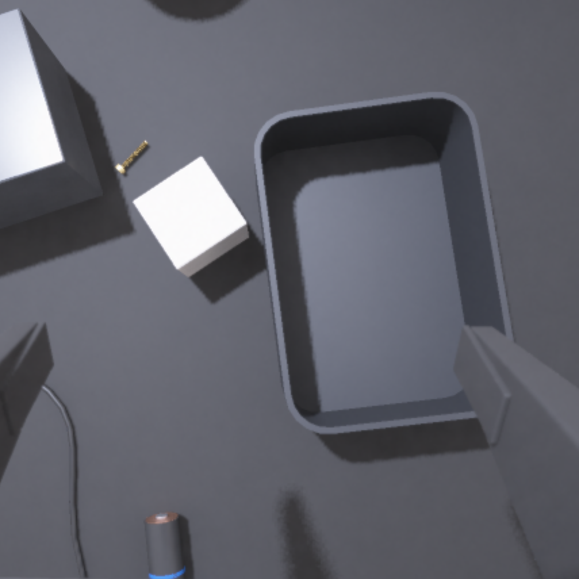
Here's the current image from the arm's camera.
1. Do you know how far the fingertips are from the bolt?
0.208 m
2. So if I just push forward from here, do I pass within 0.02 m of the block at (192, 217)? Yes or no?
no
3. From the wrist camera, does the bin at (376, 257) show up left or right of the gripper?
right
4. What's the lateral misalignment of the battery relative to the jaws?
left by 0.040 m
